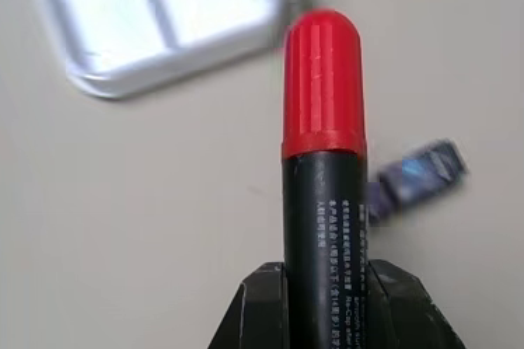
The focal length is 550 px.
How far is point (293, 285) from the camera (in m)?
0.111
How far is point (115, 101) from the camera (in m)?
0.210
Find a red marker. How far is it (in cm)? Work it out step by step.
Pixel: (325, 168)
Edges: (285, 259), (366, 257)
Span in pixels = sqrt((366 - 285)^2 + (259 - 257)^2) = 81 px
Actual span: about 1.6 cm
Depth = focal length * actual span / span in pixels = 550 * 1.6 / 81 = 10.9 cm
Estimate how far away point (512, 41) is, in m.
0.210
